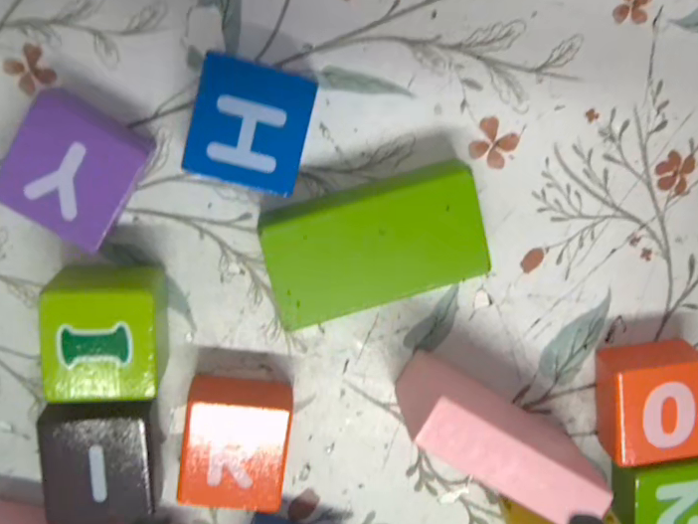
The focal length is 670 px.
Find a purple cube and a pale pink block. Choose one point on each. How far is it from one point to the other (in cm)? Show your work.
Purple cube: at (79, 157), depth ≈ 17.1 cm
Pale pink block: at (469, 426), depth ≈ 18.0 cm
Difference in the image plane ≈ 12.1 cm
Depth difference = 18.0 - 17.1 = 0.9 cm
Total distance = sqrt(difference in the image plane^2 + depth difference^2) = sqrt(12.1^2 + 0.9^2) = 12.1 cm
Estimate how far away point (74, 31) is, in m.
0.179
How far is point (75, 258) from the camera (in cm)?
18.7
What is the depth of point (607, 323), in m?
0.212
